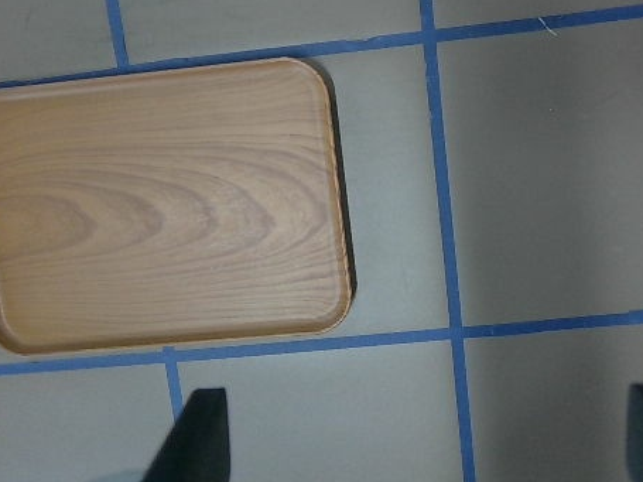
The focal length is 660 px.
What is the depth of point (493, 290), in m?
0.530
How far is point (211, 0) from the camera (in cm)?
51.0
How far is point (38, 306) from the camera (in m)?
0.553
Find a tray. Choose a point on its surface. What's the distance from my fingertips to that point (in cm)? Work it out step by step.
Where the fingertips would meet: at (423, 403), depth ≈ 16.0 cm
Tray: at (147, 208), depth ≈ 53.5 cm
Ahead = object depth − fingertip depth = 53.5 − 16.0 = 37.5 cm
Right of the fingertips ≈ -19.6 cm
Down from the fingertips ≈ -2.4 cm
Distance = √(ahead² + right² + down²) = √(37.5² + (-19.6)² + (-2.4)²) = 42.4 cm
